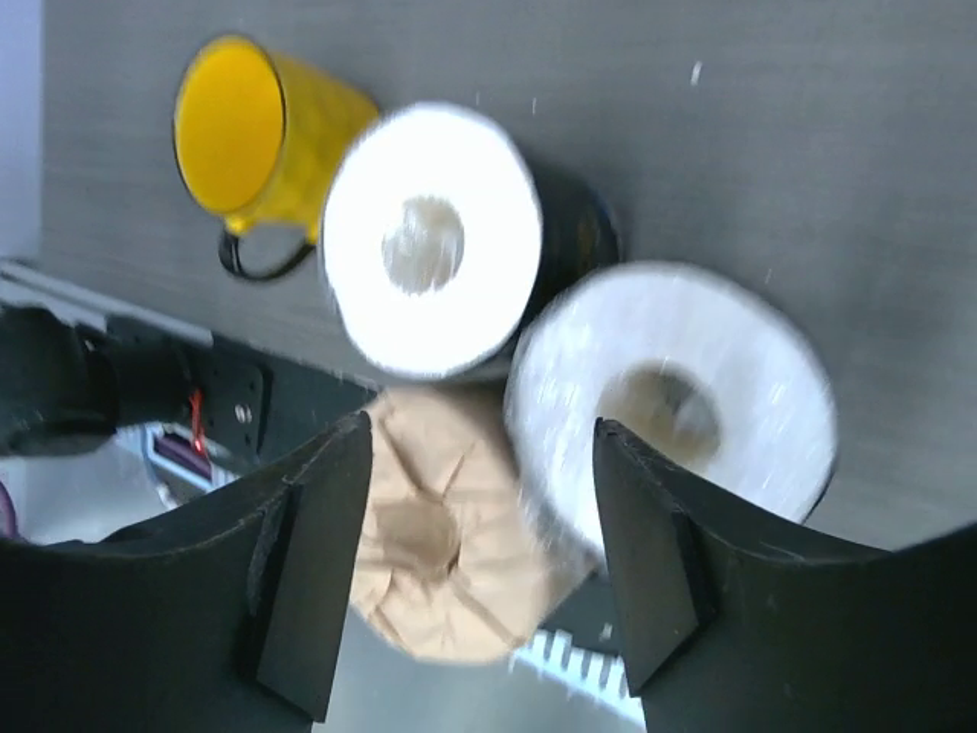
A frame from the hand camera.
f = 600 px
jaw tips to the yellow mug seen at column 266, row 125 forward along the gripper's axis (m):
0.25
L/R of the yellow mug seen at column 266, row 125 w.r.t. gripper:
left
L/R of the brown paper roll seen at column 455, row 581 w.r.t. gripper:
left
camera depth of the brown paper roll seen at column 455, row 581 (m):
0.22
